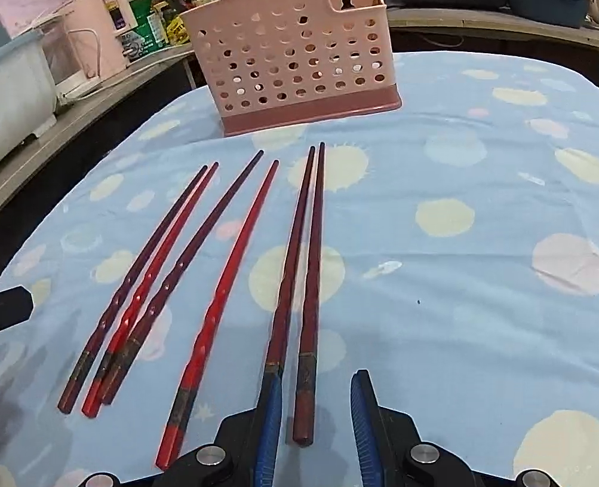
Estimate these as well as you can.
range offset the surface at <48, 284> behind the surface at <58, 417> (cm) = 10
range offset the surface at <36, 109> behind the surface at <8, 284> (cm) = 17
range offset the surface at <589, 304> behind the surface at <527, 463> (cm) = 4
